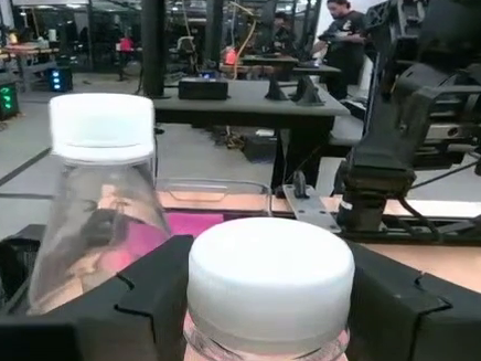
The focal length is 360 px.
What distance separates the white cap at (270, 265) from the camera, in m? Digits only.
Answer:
0.081
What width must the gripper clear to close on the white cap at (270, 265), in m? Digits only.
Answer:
0.036
